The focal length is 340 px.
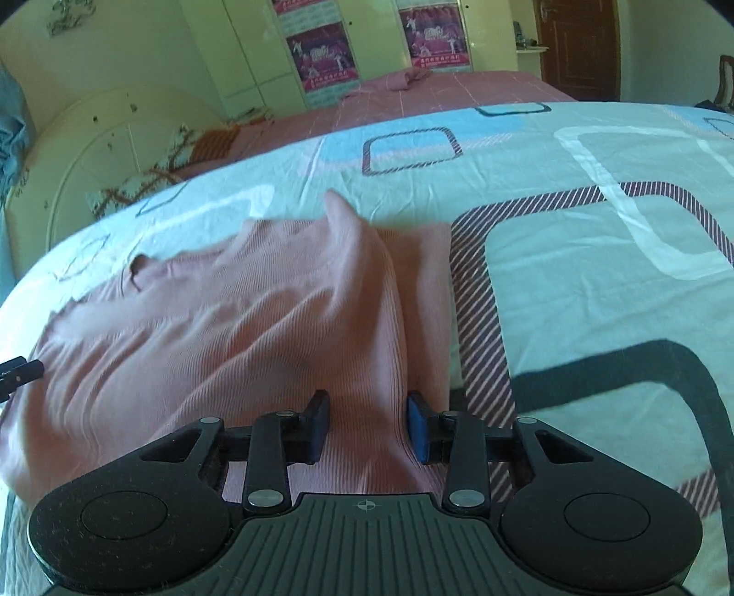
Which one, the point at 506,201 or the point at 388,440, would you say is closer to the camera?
the point at 388,440

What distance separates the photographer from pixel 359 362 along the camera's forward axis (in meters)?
0.146

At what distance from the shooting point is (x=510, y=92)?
103.1 cm

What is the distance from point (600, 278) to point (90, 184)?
158.9 centimetres

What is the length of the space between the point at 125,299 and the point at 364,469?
314mm

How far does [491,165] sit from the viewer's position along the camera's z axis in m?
0.282

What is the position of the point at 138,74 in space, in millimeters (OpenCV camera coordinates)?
(-1193, -1270, 1154)

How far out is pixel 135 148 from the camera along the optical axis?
3.972 ft

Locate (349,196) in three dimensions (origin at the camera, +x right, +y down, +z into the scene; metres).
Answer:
(-0.015, -0.109, 0.302)

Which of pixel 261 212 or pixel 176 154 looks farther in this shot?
pixel 176 154

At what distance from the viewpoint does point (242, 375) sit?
0.470ft

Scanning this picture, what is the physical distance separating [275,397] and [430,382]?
67 mm

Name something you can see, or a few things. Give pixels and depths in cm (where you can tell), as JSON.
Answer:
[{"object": "bedsheet", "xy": [574, 275], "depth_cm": 18.4}, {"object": "sweater", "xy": [207, 321]}]

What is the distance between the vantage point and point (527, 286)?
0.626ft

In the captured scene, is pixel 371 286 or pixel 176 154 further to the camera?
pixel 176 154

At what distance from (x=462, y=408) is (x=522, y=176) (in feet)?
0.709

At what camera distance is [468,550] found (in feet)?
0.143

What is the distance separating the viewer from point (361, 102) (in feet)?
4.279
